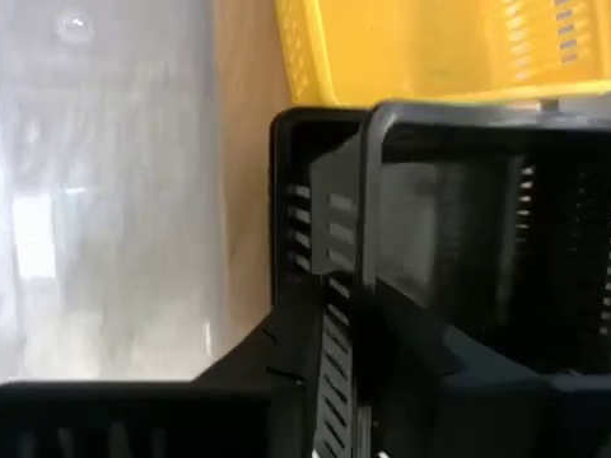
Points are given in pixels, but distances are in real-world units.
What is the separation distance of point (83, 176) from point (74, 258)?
0.137 feet

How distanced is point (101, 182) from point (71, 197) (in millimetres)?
16

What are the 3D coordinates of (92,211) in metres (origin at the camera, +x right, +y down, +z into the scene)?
(-0.108, -0.009, 0.209)

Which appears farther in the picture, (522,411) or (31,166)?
(31,166)

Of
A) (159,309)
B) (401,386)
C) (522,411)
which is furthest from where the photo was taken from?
(159,309)

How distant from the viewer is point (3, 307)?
197 mm

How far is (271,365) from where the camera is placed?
0.198 feet

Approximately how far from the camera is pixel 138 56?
215 millimetres

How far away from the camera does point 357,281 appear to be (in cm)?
8.7

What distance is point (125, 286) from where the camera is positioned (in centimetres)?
21.6

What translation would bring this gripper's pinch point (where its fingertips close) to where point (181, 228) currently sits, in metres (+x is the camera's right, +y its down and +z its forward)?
(-0.079, -0.019, 0.116)

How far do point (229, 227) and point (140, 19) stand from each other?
0.122m

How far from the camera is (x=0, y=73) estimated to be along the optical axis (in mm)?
194

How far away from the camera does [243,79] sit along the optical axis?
0.193 meters

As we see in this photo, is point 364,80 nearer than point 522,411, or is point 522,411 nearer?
point 522,411

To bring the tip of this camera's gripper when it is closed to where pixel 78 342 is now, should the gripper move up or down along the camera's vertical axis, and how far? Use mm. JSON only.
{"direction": "down", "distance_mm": 39}

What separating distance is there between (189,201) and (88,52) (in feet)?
0.291

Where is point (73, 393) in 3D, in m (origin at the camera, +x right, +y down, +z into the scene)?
(-0.019, 0.013, 0.034)

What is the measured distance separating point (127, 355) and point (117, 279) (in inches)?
1.61

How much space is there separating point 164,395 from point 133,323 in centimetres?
20.3

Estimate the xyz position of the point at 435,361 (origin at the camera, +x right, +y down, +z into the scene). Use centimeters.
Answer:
(2.0, 2.0, 6.2)

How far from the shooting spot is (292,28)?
17.5 centimetres

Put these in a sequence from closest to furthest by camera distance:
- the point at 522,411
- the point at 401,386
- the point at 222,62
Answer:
the point at 522,411 < the point at 401,386 < the point at 222,62

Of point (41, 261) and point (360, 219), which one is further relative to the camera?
point (41, 261)

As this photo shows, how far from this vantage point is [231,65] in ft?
0.626

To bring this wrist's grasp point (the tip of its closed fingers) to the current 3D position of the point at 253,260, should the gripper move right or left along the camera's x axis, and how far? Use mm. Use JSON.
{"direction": "left", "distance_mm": 36}

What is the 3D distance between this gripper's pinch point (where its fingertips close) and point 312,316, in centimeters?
3.2
